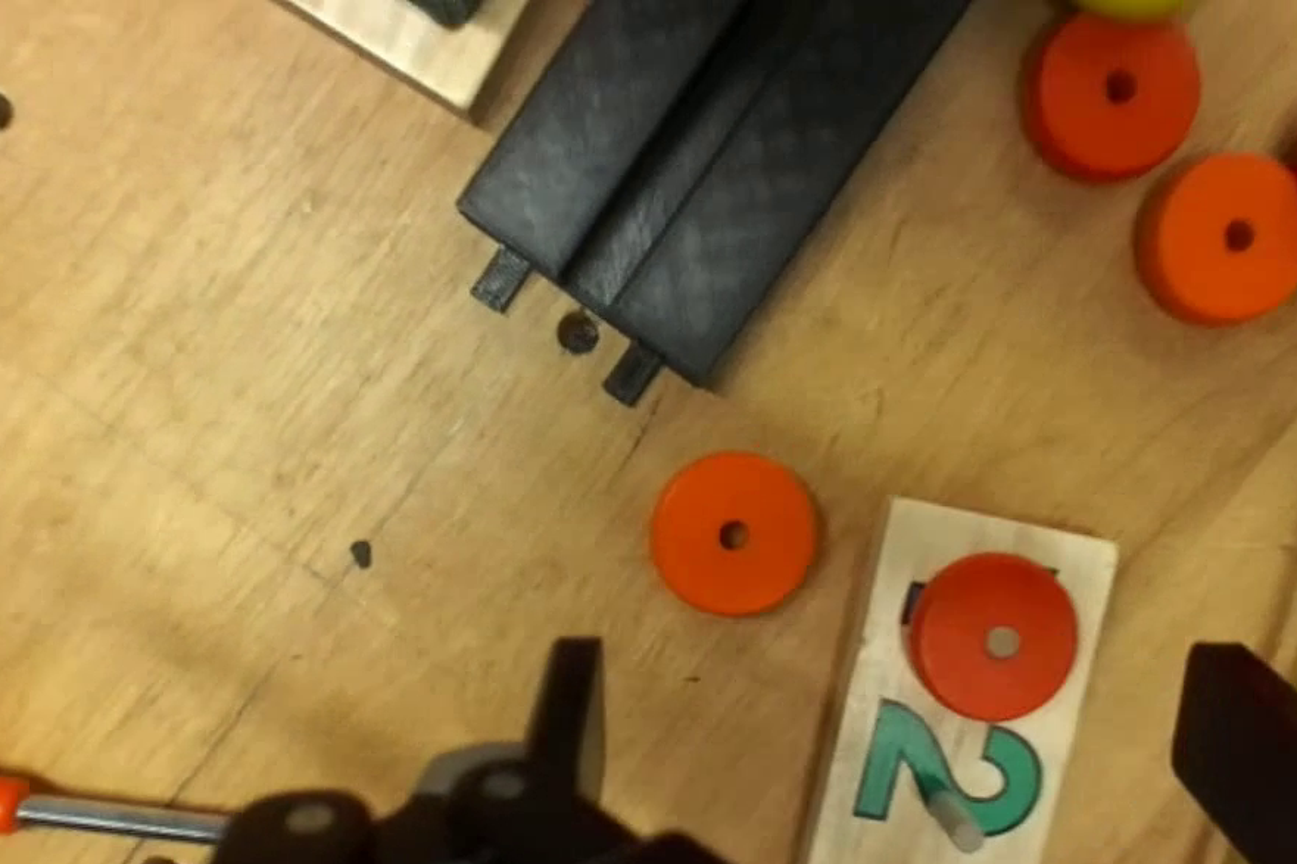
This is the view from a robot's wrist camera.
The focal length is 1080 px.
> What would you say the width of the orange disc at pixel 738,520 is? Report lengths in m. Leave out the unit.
0.04
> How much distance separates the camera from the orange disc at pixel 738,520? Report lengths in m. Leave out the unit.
0.24
